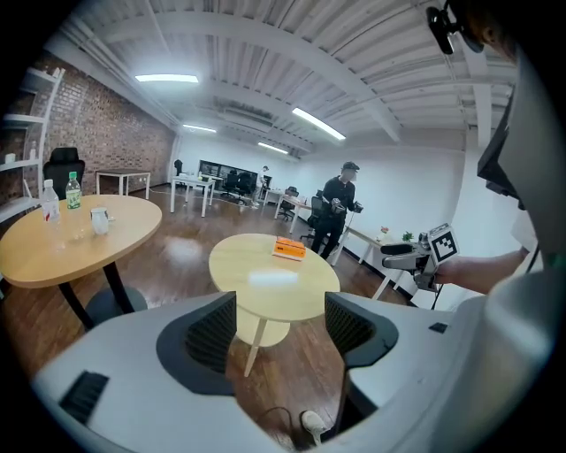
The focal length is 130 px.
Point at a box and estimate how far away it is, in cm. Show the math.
Location: (289, 248)
Endpoints: (274, 245), (305, 253)
Size in pixels = √((305 − 274)² + (253 − 245)²) = 32 px
Actual size ≈ 15.3 cm
Distance = focal length × actual size ÷ size in pixels = 130 × 15.3 ÷ 32 = 62.2 cm
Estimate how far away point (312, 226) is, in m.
2.884
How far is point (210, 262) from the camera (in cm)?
44.3
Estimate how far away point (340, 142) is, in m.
3.484
